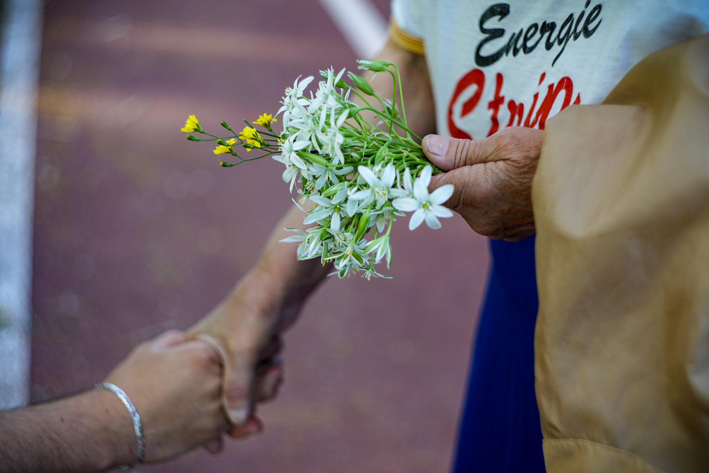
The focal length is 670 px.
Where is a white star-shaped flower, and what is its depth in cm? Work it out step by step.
Location: (425, 202)
Opposite edges: (408, 228), (432, 169)
Size in pixels = sqrt((432 - 408)^2 + (228 - 169)^2) = 64 px
True size: about 4.2 cm
Distance = focal length * true size / size in pixels = 670 * 4.2 / 64 = 44.0 cm
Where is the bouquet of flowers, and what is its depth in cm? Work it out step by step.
Location: (343, 166)
Opposite edges: (281, 107), (413, 228)
Size in pixels = sqrt((413 - 281)^2 + (228 - 107)^2) = 179 px
True size: about 12.5 cm
Distance = focal length * true size / size in pixels = 670 * 12.5 / 179 = 46.8 cm
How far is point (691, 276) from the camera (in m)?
0.378
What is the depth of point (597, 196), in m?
0.411
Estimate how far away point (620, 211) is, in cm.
39.7
